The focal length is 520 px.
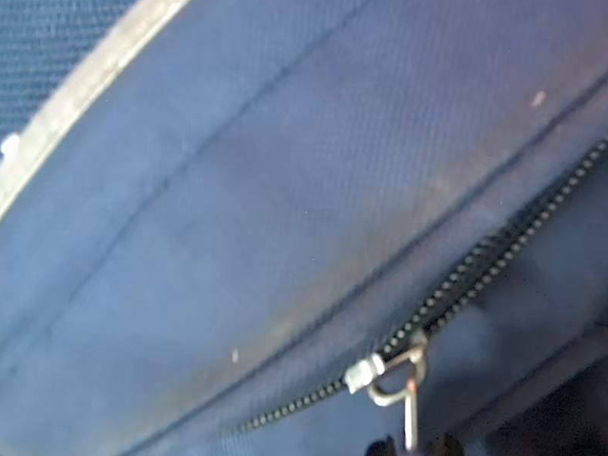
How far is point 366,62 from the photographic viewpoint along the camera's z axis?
66 mm

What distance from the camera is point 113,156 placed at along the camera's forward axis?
85 millimetres

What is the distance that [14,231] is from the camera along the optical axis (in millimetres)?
102

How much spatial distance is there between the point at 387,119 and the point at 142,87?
0.037 metres

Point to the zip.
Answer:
(513,246)

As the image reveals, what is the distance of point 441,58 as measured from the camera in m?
0.063

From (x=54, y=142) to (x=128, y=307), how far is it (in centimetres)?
2.8

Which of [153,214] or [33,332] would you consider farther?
[33,332]

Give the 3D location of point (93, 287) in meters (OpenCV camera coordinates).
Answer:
(-0.033, 0.009, 0.094)

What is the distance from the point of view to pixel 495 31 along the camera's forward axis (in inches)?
2.38

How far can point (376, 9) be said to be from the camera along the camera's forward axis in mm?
64

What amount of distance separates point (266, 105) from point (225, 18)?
1.2 centimetres

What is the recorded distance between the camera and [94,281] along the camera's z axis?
0.307ft

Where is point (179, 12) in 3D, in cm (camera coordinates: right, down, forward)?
(-1.7, -2.8, 7.4)

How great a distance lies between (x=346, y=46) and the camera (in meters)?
0.066

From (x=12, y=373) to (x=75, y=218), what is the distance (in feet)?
0.126
